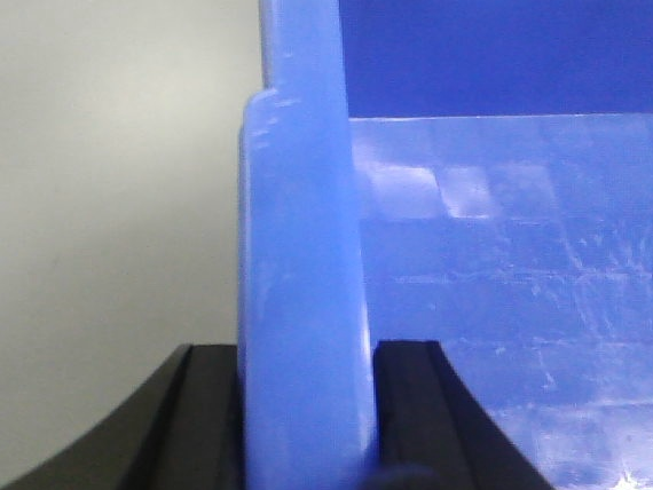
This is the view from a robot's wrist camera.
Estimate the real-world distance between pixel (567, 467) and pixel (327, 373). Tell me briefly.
I get 8.8 inches.
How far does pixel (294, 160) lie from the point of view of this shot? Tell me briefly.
3.6 inches, roughly.
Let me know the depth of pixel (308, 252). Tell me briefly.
Maybe 3.4 inches.
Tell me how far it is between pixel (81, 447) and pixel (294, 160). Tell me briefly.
About 2.0 inches apart.
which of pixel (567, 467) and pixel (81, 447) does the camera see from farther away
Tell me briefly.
Pixel (567, 467) is deeper.
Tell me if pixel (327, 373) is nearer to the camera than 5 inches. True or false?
True.
